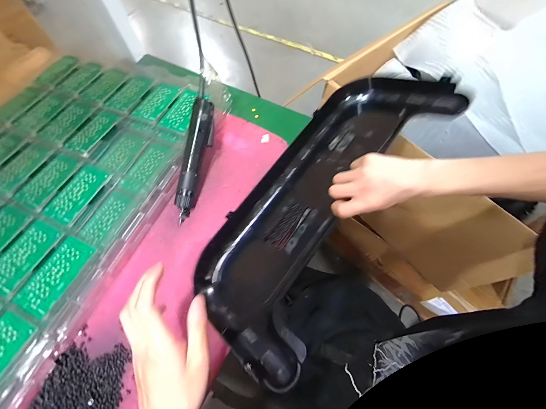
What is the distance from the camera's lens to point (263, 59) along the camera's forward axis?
79.81 inches

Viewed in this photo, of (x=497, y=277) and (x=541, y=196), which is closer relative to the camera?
(x=541, y=196)

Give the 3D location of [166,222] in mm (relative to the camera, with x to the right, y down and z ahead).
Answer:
(-188, 33, 417)

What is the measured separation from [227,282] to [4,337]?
11.75 inches

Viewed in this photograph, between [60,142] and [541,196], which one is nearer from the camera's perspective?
[541,196]

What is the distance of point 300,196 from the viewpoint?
443mm

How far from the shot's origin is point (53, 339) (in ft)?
1.049

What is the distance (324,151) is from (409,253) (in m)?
0.336

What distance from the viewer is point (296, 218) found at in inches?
14.74

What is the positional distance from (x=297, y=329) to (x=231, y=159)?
37.8 centimetres

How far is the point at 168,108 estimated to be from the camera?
1.561 ft

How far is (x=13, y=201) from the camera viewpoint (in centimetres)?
39.9

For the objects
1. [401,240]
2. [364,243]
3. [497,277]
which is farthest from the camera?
[364,243]

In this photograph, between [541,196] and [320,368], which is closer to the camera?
[541,196]

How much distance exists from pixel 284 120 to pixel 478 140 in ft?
1.518

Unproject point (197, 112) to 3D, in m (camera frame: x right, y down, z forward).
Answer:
(-0.135, -0.166, 0.422)

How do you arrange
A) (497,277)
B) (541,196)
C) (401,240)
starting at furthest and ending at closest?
(401,240)
(497,277)
(541,196)

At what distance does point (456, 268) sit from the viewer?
1.599ft

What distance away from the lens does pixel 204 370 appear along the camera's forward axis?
0.239 metres

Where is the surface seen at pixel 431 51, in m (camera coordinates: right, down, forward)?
(0.438, -0.424, 0.651)

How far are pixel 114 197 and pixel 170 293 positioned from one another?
20.0cm

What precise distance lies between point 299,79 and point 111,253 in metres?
2.063

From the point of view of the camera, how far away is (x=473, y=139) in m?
0.561
